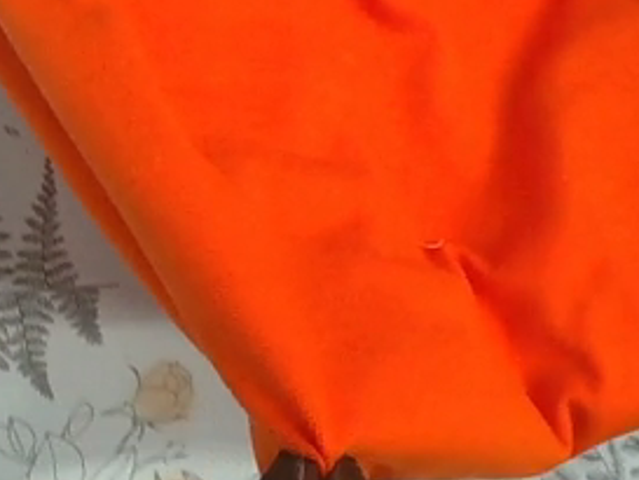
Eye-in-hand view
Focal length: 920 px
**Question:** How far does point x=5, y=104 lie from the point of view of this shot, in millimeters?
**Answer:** Approx. 227 mm

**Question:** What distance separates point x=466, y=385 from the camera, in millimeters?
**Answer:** Approx. 184 mm

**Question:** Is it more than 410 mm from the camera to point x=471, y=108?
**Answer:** No

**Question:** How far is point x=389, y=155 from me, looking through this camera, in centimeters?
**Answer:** Approx. 23.6 cm

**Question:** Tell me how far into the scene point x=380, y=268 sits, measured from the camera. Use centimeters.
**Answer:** Approx. 20.2 cm

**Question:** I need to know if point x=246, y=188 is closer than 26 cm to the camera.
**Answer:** Yes

